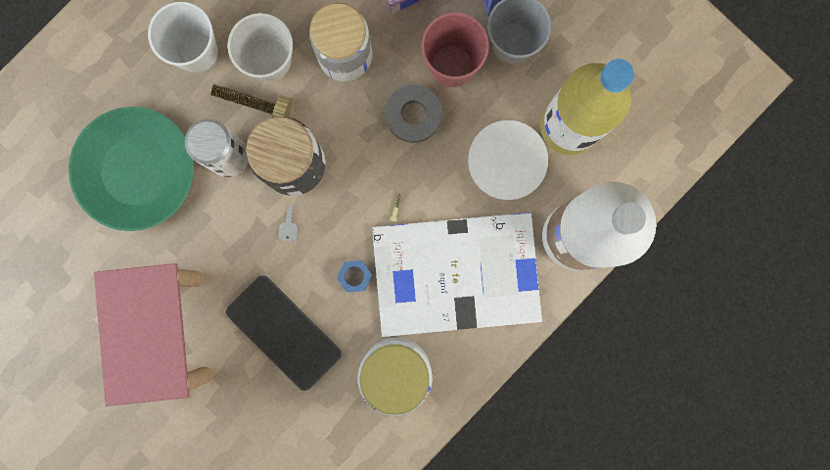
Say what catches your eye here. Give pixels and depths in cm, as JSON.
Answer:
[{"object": "coaster", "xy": [508, 160], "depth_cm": 124.5}, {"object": "can", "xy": [216, 148], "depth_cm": 111.5}]

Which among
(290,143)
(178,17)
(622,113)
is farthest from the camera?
(178,17)

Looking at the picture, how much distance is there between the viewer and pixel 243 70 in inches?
46.41

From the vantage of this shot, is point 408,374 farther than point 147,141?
No

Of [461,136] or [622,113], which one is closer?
[622,113]

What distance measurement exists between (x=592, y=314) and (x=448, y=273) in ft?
3.112

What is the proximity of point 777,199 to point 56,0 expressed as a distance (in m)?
1.638

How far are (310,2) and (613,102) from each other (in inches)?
17.72

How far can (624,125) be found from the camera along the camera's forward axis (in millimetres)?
1251

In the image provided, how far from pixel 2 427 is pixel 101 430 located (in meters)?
0.125

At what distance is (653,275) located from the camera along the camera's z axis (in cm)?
211.0

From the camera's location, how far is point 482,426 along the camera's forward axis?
2.092 m

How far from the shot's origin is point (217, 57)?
1.256m

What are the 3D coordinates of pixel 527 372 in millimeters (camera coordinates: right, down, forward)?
(241, 296, 2098)

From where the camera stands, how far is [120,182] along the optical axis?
1.243 m

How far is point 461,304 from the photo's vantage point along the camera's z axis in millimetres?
1227

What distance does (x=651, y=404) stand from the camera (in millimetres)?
2095

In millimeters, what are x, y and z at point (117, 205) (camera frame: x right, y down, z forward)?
(-378, -38, 1239)
